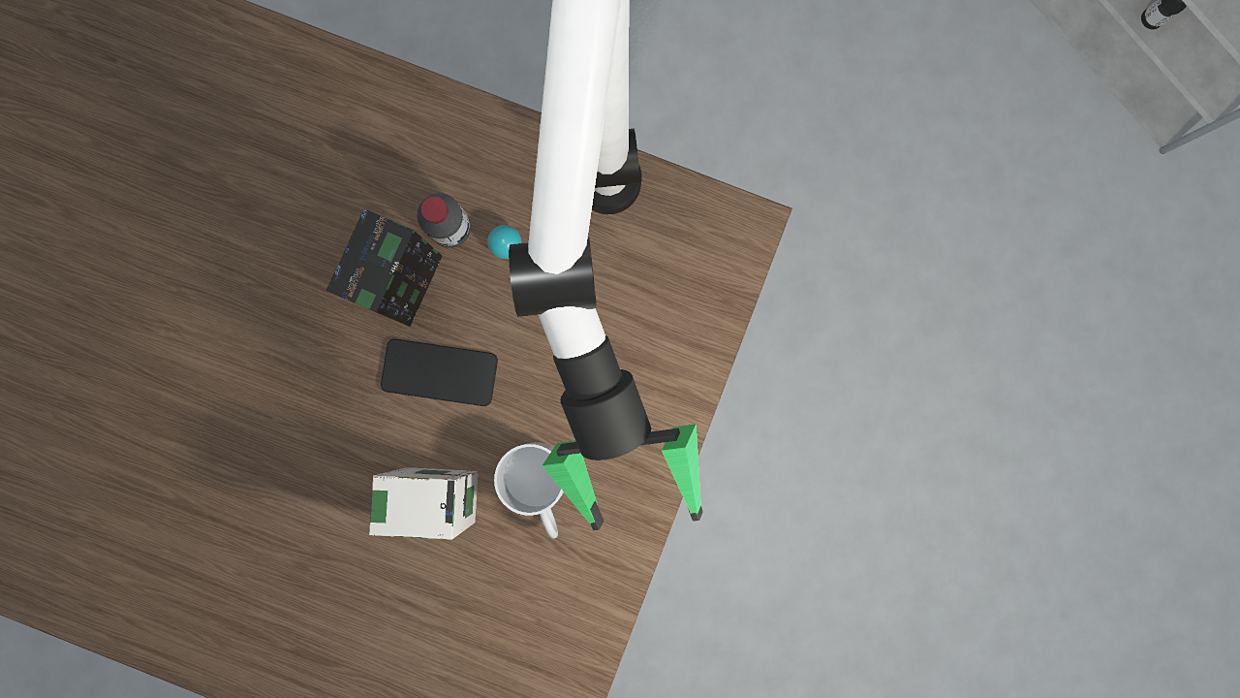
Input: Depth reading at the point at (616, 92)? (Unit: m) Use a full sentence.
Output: The image puts the point at (616, 92) at a depth of 0.9m.
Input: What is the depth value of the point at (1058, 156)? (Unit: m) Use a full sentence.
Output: The range from the camera to the point at (1058, 156) is 2.1m.
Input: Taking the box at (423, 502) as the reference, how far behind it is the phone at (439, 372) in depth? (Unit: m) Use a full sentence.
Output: In this image, the phone at (439, 372) is behind the box at (423, 502) by roughly 0.2m.
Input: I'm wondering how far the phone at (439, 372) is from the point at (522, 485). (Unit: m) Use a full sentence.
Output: The vector from the point at (522, 485) to the phone at (439, 372) has a length of 0.2m.
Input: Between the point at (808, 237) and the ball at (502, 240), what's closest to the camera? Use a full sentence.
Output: Of the ball at (502, 240) and the point at (808, 237), the one nearer the lens is the ball at (502, 240).
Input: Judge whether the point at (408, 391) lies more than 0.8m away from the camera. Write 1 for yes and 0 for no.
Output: 1
